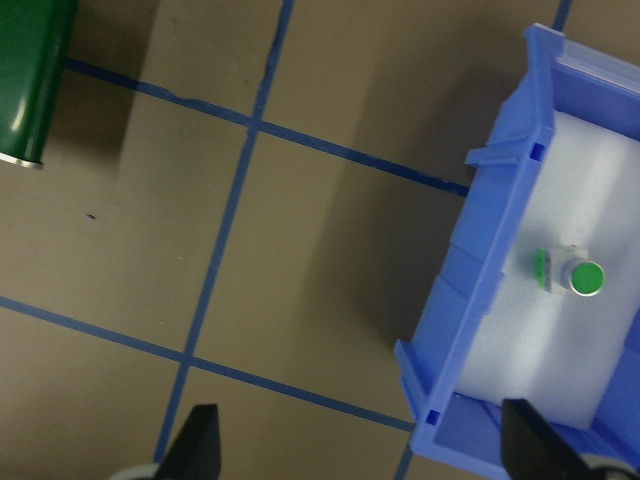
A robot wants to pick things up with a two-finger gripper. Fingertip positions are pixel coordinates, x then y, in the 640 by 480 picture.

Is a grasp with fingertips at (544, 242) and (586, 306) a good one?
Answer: Yes

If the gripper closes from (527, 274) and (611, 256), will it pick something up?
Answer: Yes

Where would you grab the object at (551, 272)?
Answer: [[528, 301], [609, 242]]

